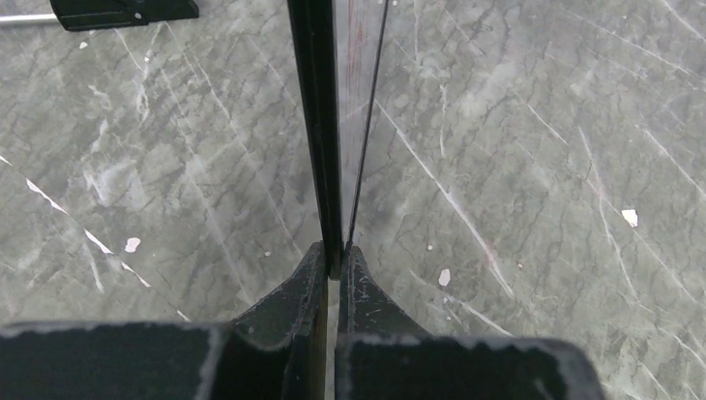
For the spot at (268,341) versus the spot at (496,214), closer to the camera is the spot at (268,341).
The camera sees the spot at (440,146) at a depth of 22 centimetres.
Relative to the camera, the spot at (438,105) sits at a depth of 23 centimetres.
Going straight from the spot at (575,183) to the spot at (438,105) covers 8 centimetres.
The distance between the lens and the spot at (401,307) is 19 centimetres.
The direct distance between the spot at (440,146) and the spot at (401,307) works out to 9 centimetres.
